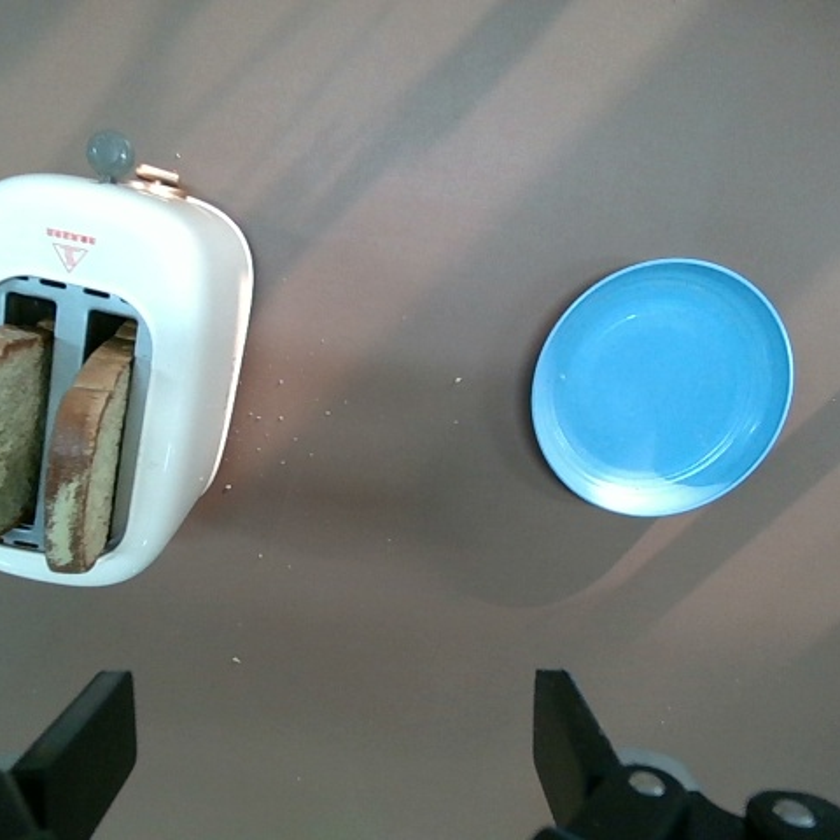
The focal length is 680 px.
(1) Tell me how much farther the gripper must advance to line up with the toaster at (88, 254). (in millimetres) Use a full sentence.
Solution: The forward offset of the toaster at (88, 254) from the gripper's fingertips along the gripper's axis is 180 mm.
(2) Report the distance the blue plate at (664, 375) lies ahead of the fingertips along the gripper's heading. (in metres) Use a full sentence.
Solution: The forward distance from the fingertips along the gripper's pointing direction to the blue plate at (664, 375) is 0.37 m.
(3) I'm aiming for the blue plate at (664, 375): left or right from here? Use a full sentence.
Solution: The blue plate at (664, 375) is positioned to the gripper's right.
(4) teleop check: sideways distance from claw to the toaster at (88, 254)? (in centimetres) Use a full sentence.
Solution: To be in line with the toaster at (88, 254), the fingertips should slide 13 cm to the left.
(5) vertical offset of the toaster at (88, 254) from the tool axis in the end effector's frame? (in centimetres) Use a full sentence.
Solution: The gripper's vertical error to the toaster at (88, 254), expressed in its own frame, is 13 cm up.
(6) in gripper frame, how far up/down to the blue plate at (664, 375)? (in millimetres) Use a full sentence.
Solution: In the gripper frame, the vertical correction needed to align with the blue plate at (664, 375) is 71 mm up.
